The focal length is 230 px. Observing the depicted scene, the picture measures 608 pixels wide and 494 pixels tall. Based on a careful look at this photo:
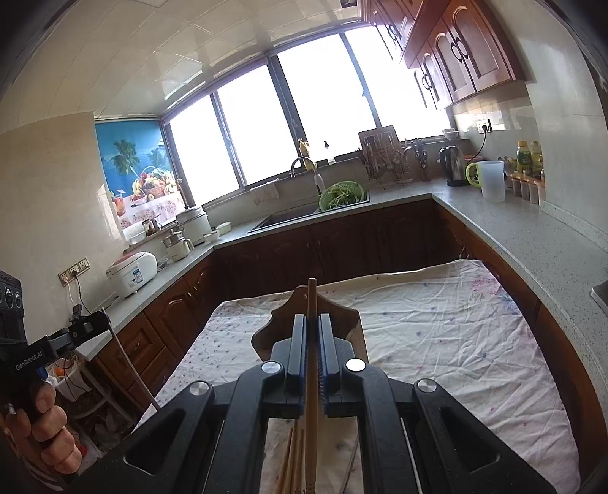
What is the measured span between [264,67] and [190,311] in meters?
2.098

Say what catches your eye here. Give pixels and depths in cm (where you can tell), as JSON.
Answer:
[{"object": "kettle", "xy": [452, 167], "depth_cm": 103.7}, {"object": "grey counter", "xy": [513, 236]}, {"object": "wooden chopstick", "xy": [312, 399]}, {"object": "wooden utensil holder", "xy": [344, 323], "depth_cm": 30.6}]

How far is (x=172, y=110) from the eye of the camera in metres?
1.808

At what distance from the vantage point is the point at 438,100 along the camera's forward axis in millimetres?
1036

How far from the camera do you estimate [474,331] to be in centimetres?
33.6

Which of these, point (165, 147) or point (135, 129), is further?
point (165, 147)

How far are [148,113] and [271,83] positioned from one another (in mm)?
1362

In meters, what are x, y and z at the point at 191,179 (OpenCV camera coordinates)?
(-1.262, -0.868, 2.179)

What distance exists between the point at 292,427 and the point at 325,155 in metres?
1.857

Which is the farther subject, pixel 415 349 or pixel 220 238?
pixel 220 238

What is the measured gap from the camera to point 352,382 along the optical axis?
0.238ft

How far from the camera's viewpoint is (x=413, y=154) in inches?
53.05

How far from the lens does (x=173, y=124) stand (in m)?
1.925

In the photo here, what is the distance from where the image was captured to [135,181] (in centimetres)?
157.8

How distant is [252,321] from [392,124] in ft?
5.892

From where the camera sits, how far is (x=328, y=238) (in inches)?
52.58

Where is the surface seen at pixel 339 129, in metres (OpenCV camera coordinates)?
(0.253, -1.075, 1.690)
